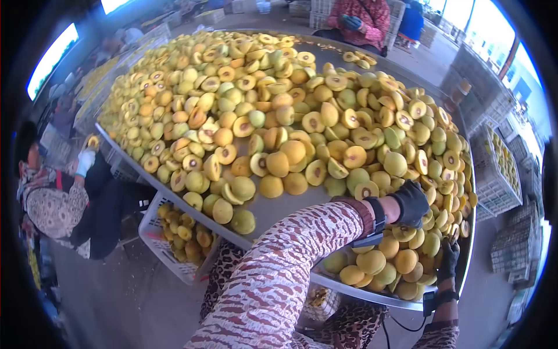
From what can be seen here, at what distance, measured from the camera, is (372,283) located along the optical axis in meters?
0.341

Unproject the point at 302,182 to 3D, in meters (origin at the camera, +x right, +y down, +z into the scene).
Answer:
(0.045, 0.007, 0.456)

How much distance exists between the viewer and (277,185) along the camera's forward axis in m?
0.463

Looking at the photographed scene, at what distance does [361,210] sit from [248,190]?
0.913ft

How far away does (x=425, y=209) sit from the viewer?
0.300 meters

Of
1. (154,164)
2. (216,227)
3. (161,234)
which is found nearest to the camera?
(216,227)

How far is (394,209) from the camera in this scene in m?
0.280

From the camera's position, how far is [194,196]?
0.424 metres

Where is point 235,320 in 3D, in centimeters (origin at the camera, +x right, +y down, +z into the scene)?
(-4.1, 11.6, 11.0)

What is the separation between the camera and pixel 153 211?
1.886ft

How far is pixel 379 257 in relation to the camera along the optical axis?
33.7 cm

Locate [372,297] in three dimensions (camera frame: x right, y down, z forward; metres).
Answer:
(0.214, 0.285, 0.325)

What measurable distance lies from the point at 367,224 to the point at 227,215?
0.319 meters

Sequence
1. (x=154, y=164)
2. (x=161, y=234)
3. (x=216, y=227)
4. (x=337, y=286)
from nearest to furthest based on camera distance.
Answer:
(x=337, y=286) → (x=216, y=227) → (x=154, y=164) → (x=161, y=234)

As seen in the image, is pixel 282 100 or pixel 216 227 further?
pixel 282 100

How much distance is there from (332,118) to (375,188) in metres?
0.224

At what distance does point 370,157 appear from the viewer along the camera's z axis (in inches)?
17.89

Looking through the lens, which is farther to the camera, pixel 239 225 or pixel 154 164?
pixel 154 164

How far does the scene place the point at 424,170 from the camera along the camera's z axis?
413 mm

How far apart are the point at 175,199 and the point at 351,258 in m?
0.495

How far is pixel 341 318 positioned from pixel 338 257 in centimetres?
21.4

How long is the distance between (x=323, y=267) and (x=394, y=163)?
32.0cm

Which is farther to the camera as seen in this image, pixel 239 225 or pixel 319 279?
pixel 239 225
